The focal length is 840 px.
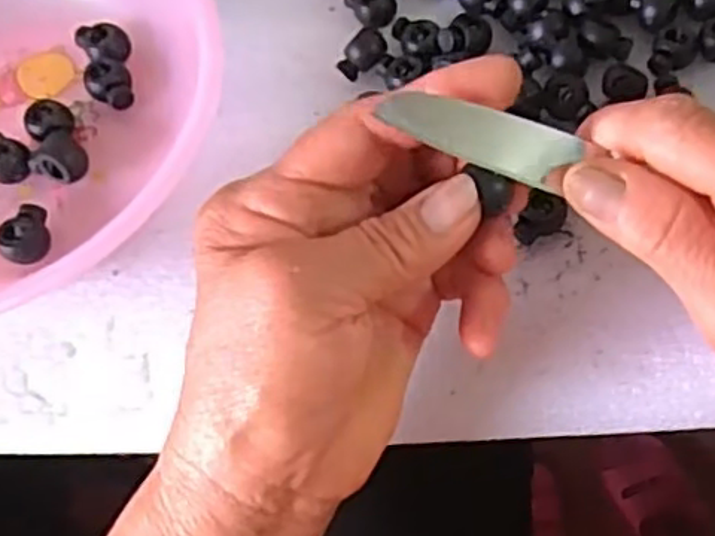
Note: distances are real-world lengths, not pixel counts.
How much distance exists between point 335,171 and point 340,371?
0.193ft

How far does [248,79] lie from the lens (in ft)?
1.248

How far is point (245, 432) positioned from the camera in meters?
0.235

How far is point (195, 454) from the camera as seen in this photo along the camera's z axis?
0.795 feet

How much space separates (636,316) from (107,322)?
19.4 centimetres

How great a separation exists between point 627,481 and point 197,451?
2.559ft

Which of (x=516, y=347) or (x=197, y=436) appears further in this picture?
(x=516, y=347)

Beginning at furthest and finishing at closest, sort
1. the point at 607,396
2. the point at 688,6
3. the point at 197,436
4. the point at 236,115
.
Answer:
the point at 236,115 > the point at 688,6 > the point at 607,396 > the point at 197,436

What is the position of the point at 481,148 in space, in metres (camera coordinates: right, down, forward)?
(0.037, -0.035, 0.247)

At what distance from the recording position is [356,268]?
237mm

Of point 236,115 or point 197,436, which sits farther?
point 236,115

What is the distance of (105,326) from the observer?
0.334 meters

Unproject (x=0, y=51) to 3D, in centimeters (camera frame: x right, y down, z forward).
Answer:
(-14.8, -9.1, 40.6)

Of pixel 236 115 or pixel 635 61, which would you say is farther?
pixel 236 115

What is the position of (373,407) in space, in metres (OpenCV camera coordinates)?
(0.006, 0.043, 0.260)

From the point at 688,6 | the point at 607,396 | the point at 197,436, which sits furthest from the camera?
the point at 688,6

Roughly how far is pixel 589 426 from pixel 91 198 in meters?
0.213

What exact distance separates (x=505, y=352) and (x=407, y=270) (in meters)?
0.071

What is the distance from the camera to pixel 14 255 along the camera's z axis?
1.129 ft

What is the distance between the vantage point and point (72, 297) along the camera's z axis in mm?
341

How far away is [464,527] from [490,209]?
25.8cm

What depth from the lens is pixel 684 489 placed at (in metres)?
0.918

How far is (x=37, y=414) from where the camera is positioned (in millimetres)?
330
